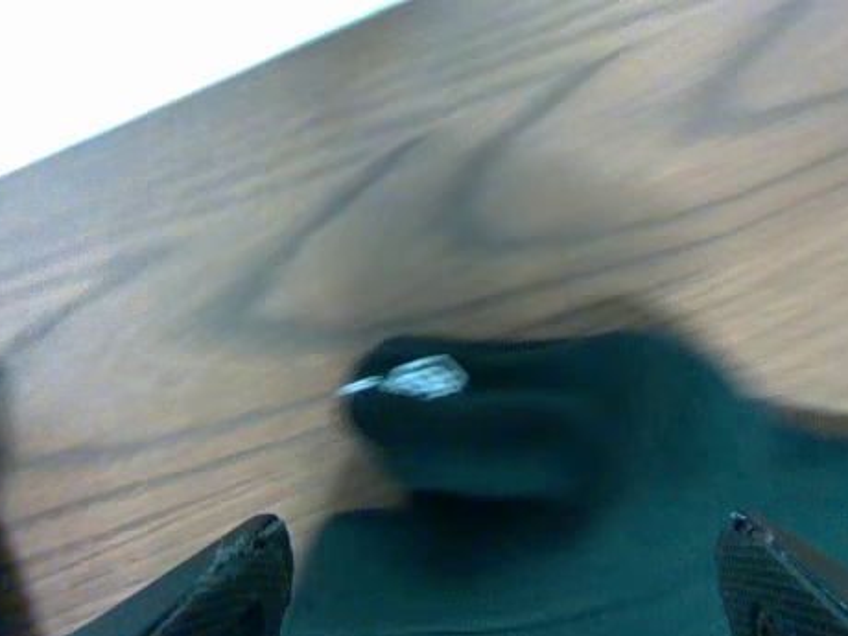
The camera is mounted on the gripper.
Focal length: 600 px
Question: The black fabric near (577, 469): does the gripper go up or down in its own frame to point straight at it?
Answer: Move down.

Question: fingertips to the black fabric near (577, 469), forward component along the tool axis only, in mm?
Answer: The black fabric near (577, 469) is 87 mm ahead.

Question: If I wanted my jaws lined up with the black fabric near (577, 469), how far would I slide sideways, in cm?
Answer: Something like 2.4 cm right.

